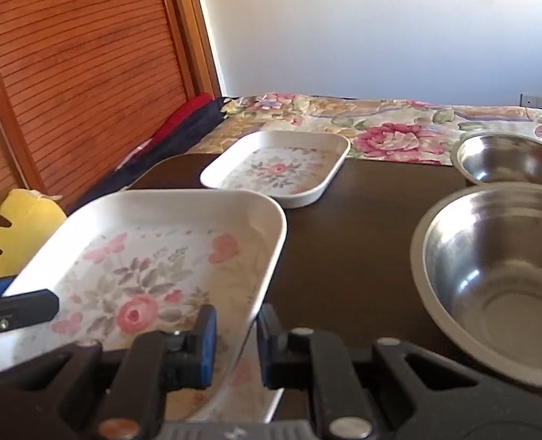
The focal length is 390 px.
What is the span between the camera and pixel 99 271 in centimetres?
19.2

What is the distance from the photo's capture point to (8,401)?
5.4 cm

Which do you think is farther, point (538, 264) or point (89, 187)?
point (89, 187)

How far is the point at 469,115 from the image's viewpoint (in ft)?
3.73

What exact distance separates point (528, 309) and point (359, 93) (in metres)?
1.96

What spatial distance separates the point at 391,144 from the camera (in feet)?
3.45

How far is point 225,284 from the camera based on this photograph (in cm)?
17.3

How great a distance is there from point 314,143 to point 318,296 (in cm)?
24.3

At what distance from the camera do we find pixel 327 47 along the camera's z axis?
1948mm

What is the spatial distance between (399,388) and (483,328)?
19.8 cm

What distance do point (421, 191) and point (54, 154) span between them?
0.84m

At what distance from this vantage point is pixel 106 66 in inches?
37.92

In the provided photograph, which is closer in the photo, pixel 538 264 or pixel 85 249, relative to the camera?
pixel 85 249

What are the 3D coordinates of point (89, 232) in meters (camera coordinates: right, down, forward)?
(-0.104, 0.007, 0.212)

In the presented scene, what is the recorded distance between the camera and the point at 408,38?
5.712 ft

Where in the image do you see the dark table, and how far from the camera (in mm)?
(368, 212), 359 mm

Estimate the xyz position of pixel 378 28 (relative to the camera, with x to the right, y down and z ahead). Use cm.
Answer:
(55.5, -95.5, 178.0)

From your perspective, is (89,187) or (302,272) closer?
(302,272)
